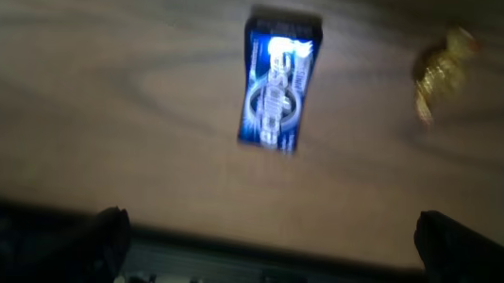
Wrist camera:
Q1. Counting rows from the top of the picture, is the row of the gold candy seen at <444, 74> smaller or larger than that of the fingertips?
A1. Smaller

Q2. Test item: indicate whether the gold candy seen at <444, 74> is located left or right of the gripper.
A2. Right

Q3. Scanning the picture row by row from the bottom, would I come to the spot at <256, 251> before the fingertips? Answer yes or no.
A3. Yes

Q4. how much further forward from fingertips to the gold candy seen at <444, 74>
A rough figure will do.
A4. 3in

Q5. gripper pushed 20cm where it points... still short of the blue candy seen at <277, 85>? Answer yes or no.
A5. No

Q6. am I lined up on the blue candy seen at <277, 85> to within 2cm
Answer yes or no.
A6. Yes

